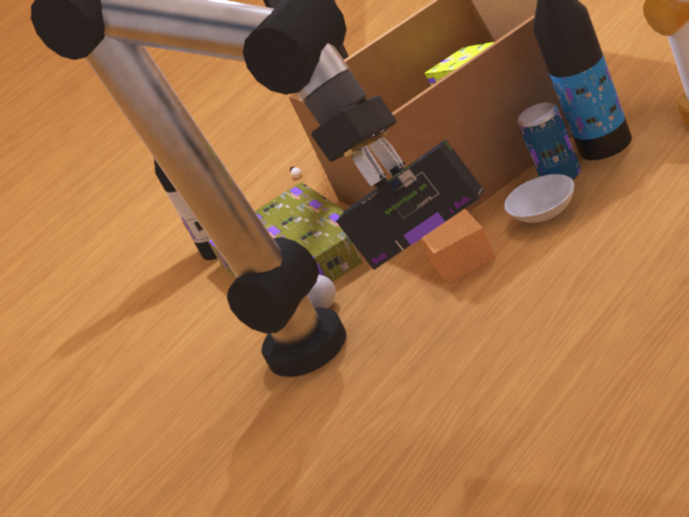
the depth at the can at pixel column 549, row 140?
A: 20 centimetres B: 204 centimetres C: 44 centimetres D: 95 centimetres
Answer: B
What's the straight distance from the bowl at pixel column 540, row 198 over to the box at pixel column 417, row 206?
A: 120 centimetres B: 44 centimetres C: 26 centimetres D: 72 centimetres
Answer: B
Does the camera see the box at pixel column 417, row 206 at a greater distance than the bowl at pixel column 540, row 198?
A: Yes B: No
Answer: B
distance from camera to pixel column 634, row 473?
A: 69 centimetres B: 149 centimetres
Answer: B
Tell me which of pixel column 334, row 335 and pixel column 327, row 154 is more distant from the lens.
A: pixel column 327, row 154 B: pixel column 334, row 335
Answer: B
I want to know how far pixel column 561, row 239 is from the camera.
A: 87 centimetres B: 195 centimetres C: 130 centimetres
Answer: B
If I'm looking through this camera, how far away is pixel column 418, row 4?
A: 303 centimetres B: 204 centimetres
Answer: A
Estimate, in the real 3D scene, the distance from the can at pixel column 549, row 140 to pixel column 418, row 4.
A: 60 centimetres B: 108 centimetres
Answer: B
